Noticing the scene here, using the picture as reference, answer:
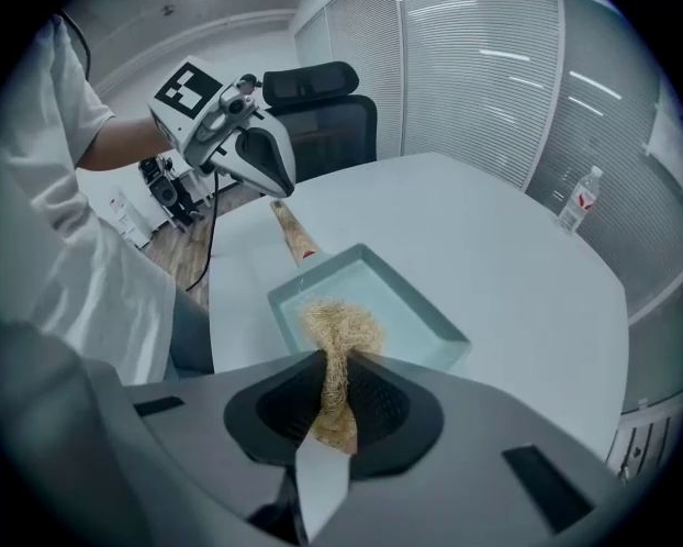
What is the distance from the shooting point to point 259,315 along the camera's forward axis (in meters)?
0.199

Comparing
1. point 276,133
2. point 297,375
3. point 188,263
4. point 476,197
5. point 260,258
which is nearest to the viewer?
point 297,375

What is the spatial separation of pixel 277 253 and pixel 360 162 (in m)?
0.524

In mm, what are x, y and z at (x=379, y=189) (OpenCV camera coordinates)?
(88, -196, 359)

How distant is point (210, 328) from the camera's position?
0.192 metres

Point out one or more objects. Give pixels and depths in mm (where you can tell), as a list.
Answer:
- white worktop (514,248)
- pale green rectangular pan (410,314): 179 mm

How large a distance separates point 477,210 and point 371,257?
0.281m

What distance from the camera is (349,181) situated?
397mm

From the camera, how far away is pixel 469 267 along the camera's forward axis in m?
0.203

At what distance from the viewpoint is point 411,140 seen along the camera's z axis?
96.1cm

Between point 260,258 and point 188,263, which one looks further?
point 188,263

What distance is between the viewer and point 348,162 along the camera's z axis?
54.4 centimetres

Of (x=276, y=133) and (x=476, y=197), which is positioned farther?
(x=476, y=197)

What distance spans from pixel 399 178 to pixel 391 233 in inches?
9.16

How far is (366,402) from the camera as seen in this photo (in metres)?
0.074

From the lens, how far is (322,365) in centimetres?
9.5

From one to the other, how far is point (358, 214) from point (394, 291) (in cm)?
17.4

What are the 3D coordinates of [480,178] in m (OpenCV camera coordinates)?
(0.433, -0.297, 0.388)
